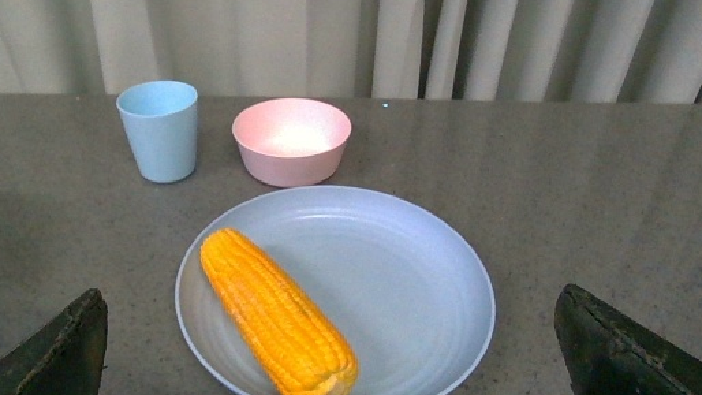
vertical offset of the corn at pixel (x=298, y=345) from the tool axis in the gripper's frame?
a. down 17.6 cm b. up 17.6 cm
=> a
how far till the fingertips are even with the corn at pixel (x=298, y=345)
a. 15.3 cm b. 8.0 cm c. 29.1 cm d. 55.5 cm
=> a
